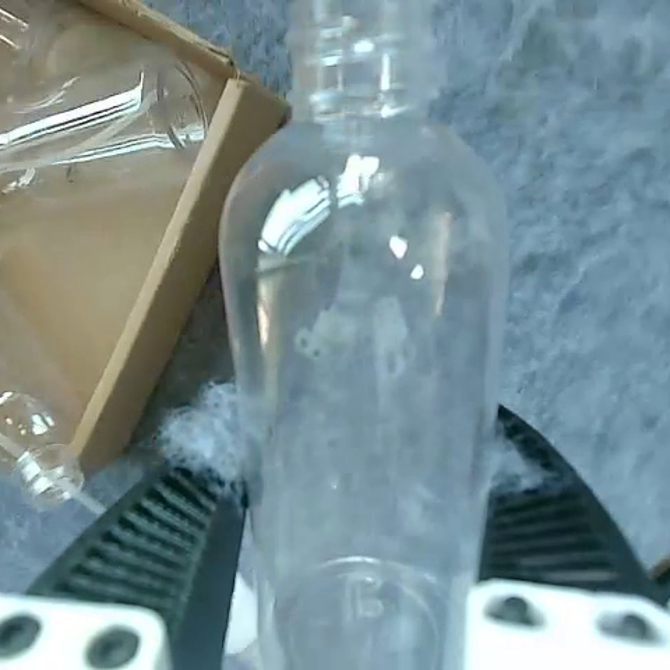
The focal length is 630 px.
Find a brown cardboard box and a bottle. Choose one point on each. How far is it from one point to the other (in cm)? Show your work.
Brown cardboard box: pixel (106, 286), depth: about 23.9 cm
Bottle: pixel (91, 138), depth: about 22.2 cm
Offset in the image plane: about 5.0 cm
Depth offset = 23.9 - 22.2 = 1.7 cm
Straight-line distance = sqrt(offset in the image plane^2 + depth offset^2) = sqrt(5.0^2 + 1.7^2) = 5.3 cm
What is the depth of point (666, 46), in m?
0.18
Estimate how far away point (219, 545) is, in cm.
10.5
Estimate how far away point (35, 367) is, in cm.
24.2
